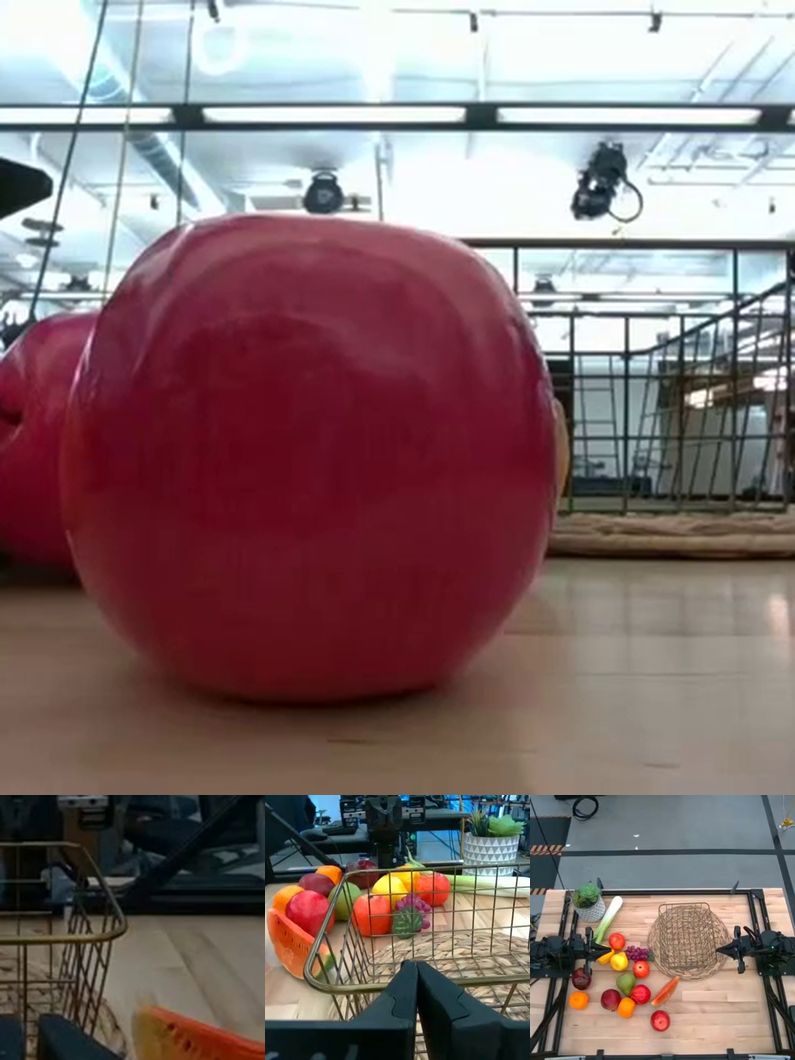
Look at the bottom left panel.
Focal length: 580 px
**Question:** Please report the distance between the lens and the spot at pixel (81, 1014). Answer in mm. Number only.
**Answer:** 484

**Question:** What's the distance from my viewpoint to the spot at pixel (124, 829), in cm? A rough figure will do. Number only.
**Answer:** 349

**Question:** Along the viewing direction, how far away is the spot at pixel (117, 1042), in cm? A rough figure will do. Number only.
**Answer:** 46

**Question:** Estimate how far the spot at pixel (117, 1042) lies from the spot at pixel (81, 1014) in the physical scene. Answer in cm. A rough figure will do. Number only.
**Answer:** 4

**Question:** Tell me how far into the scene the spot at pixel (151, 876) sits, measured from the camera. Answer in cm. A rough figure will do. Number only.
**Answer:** 79

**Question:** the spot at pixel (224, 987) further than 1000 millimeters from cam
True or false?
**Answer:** false

